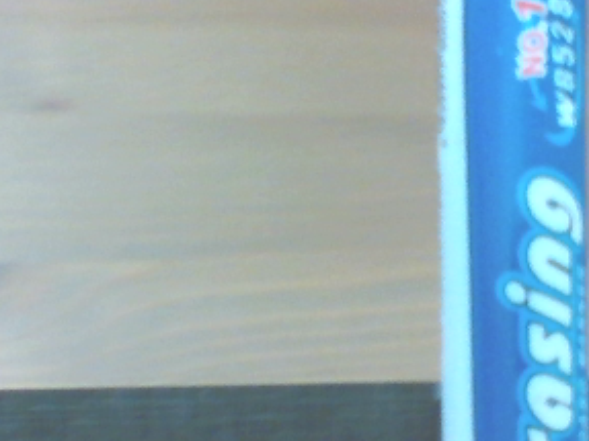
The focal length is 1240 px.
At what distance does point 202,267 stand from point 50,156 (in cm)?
5.7

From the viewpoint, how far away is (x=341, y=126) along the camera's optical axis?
1.231 ft

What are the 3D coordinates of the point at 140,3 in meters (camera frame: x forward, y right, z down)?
(0.357, -0.044, -0.063)

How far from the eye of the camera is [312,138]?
1.229 ft

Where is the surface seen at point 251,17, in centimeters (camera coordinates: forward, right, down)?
(36.4, -1.3, -6.0)

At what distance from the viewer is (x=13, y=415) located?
112.2 cm

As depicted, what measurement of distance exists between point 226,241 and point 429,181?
6.5 cm

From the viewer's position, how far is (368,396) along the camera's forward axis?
1177 millimetres

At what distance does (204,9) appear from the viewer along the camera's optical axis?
361 mm

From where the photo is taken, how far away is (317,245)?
1.252ft

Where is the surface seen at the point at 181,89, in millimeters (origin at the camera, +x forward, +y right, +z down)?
(364, -33, -39)

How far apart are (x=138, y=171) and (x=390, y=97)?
7.9 cm

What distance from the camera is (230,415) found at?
3.799 feet

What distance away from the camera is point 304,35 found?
14.47 inches

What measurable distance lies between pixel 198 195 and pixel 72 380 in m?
0.07

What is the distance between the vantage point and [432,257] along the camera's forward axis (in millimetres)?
389

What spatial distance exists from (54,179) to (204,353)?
0.07m

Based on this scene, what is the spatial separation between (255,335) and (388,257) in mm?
48
